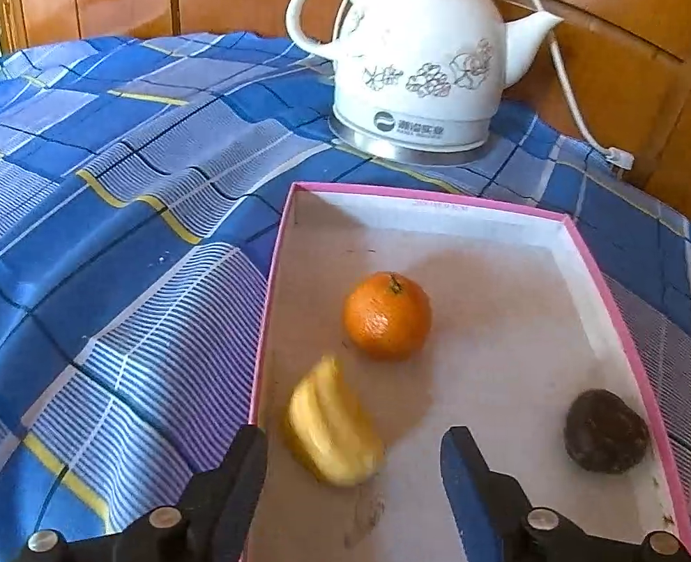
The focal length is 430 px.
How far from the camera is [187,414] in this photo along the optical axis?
0.516ft

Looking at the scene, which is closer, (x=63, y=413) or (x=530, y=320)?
(x=63, y=413)

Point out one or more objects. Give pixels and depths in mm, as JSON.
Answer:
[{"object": "pink-rimmed tray", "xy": [620, 324], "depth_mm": 200}, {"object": "yellow fruit", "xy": [332, 429], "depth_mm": 150}]

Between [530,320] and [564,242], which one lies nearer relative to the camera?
[530,320]

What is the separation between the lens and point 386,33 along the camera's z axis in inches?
11.28

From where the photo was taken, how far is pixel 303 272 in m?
0.237

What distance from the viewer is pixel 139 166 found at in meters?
0.301

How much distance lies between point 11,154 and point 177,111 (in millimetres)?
205

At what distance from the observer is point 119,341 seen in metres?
0.189

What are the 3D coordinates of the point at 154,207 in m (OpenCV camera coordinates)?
(-0.123, -0.049, 0.255)

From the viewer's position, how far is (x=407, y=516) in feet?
0.495

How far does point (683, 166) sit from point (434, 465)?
46.2 cm

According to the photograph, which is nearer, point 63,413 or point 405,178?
point 63,413

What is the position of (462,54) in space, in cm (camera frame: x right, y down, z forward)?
(8.6, -17.2, 28.2)

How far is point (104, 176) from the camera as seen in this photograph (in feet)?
0.936

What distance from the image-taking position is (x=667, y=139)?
1.204 feet

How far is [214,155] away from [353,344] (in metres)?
0.198

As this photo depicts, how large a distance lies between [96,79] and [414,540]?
2.086 ft
